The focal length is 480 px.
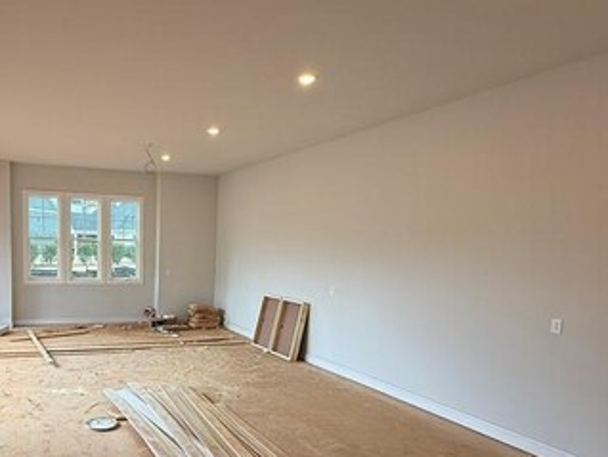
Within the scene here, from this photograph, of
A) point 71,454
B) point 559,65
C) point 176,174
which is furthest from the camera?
point 176,174

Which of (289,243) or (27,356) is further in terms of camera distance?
(289,243)

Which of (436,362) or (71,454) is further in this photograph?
(436,362)

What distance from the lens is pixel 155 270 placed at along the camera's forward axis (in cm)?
794

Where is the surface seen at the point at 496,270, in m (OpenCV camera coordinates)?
(1.39, 0.38, 4.23)

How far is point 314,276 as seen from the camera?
20.3 feet

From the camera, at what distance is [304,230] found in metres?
6.43

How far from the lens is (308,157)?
6406 millimetres

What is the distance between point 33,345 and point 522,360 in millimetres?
5380

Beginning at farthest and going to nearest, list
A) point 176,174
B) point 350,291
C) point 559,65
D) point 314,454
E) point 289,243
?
1. point 176,174
2. point 289,243
3. point 350,291
4. point 559,65
5. point 314,454

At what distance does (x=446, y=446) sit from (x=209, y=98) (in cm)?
333

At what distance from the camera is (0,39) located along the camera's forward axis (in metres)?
2.79

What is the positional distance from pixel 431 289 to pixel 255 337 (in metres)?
3.00

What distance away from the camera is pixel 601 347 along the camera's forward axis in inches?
141

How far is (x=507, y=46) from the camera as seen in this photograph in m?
3.58

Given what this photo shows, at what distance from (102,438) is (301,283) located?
3677 millimetres

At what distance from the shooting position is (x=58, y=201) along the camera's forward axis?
7182 millimetres

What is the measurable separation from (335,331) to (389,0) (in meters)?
3.79

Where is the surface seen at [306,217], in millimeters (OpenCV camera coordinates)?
(-56, -96, 6392)

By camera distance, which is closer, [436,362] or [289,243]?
[436,362]

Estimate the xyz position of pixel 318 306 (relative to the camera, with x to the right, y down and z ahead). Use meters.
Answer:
(0.11, 1.00, 6.10)

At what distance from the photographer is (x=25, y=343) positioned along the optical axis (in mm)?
5687

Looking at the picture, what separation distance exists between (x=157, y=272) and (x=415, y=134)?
4778 mm
